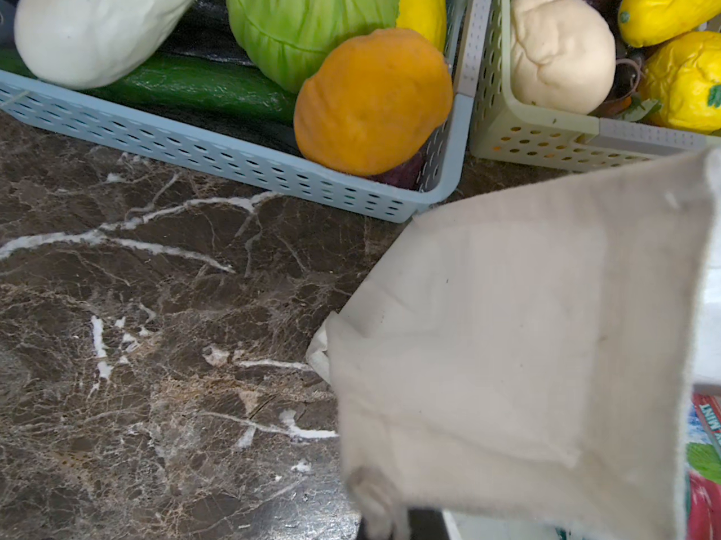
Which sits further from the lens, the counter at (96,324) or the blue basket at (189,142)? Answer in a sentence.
Looking at the blue basket at (189,142) and the counter at (96,324), the one further back is the counter.

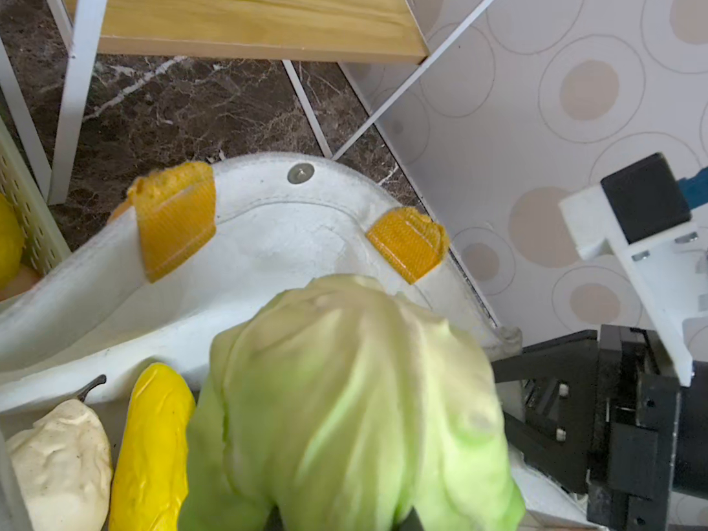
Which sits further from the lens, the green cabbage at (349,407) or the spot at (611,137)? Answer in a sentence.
Looking at the spot at (611,137) and the green cabbage at (349,407), the one further back is the spot at (611,137).

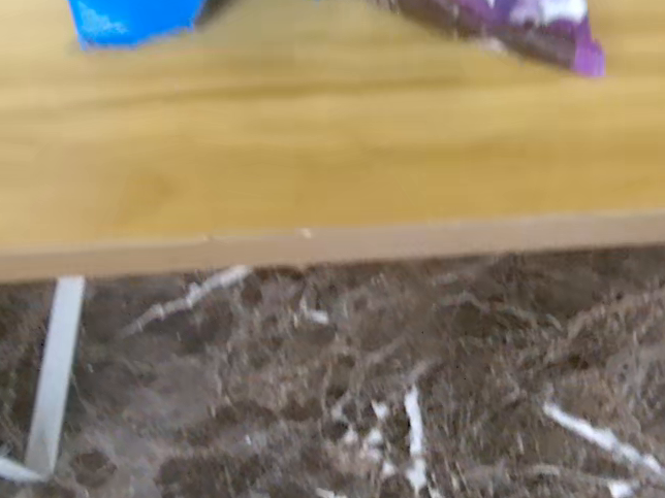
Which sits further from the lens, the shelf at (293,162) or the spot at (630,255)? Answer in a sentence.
Looking at the spot at (630,255) and the shelf at (293,162), the one further back is the spot at (630,255).

